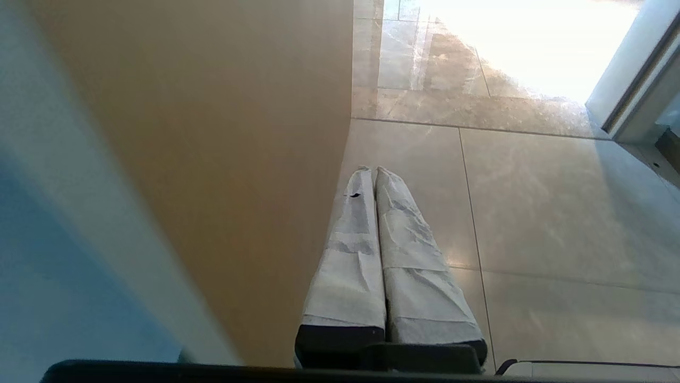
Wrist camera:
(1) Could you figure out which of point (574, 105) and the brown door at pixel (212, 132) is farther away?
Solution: I think point (574, 105).
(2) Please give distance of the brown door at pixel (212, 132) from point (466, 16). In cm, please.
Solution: approx 227.5 centimeters
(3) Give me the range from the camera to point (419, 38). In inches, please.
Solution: About 72.4 inches.
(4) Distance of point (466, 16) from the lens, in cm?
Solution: I'd estimate 207.4 centimeters.
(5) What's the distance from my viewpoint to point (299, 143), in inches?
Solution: Looks like 20.4 inches.
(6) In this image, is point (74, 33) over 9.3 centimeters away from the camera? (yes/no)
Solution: yes
